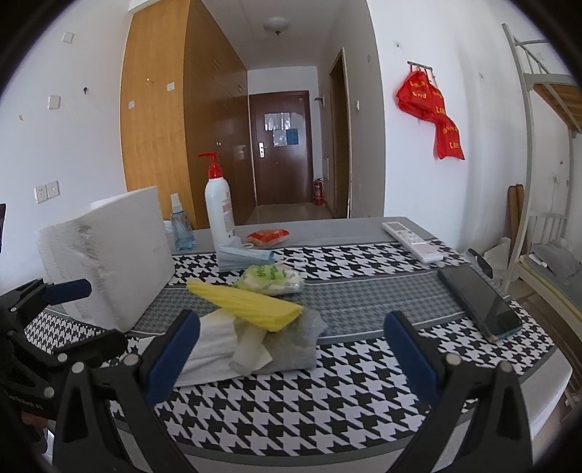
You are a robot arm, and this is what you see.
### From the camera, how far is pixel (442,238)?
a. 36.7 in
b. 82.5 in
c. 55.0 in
c

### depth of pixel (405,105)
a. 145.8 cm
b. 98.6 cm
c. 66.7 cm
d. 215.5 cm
b

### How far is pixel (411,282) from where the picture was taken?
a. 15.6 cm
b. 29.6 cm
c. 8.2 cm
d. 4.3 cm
b

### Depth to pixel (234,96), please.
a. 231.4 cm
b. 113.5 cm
a

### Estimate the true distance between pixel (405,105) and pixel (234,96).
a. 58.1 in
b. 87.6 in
b

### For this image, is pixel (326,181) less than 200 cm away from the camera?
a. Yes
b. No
b

